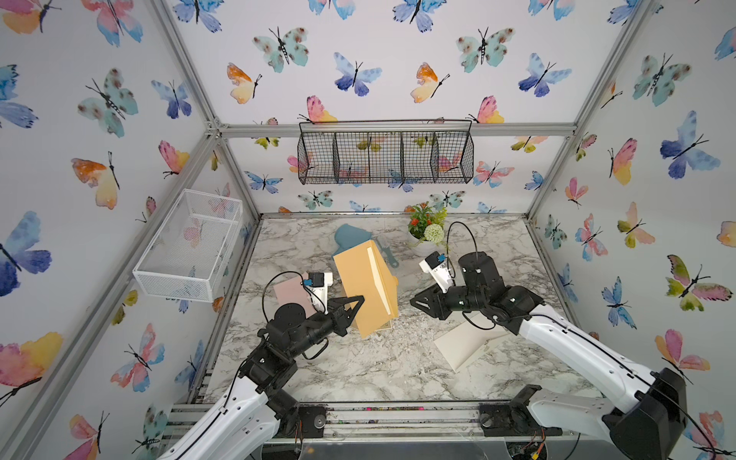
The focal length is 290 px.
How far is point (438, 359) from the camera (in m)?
0.86
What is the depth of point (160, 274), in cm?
59.7
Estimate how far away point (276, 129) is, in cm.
95.6
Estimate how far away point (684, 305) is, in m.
0.63
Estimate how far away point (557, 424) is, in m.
0.59
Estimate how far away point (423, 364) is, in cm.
85.3
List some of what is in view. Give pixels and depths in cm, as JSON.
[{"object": "aluminium base rail", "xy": [356, 422], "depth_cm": 76.7}, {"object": "white pot with artificial plant", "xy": [426, 233], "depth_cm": 96.6}]
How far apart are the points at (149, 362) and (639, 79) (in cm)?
142.6
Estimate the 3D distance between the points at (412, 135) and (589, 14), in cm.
53.0
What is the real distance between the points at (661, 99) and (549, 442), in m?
0.88
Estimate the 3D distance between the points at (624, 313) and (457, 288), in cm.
52.2
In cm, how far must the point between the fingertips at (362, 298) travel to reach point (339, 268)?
10.0
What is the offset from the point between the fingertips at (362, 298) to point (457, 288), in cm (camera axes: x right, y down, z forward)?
21.9, -3.2, -5.4
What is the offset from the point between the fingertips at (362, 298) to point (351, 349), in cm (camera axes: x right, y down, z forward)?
-4.3, 18.9, 17.4
